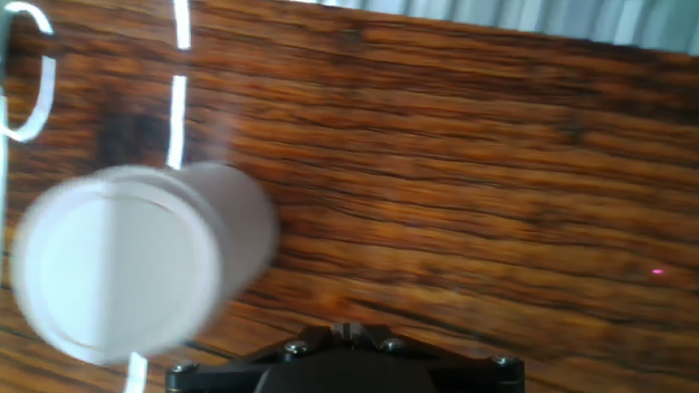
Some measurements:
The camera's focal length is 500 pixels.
The distance between the lens and pixel <549, 341> is 46 centimeters.
Looking through the camera, pixel <640, 216> is about 44 centimeters away.
Pixel <637, 230> has a depth from the camera of 44 centimeters.
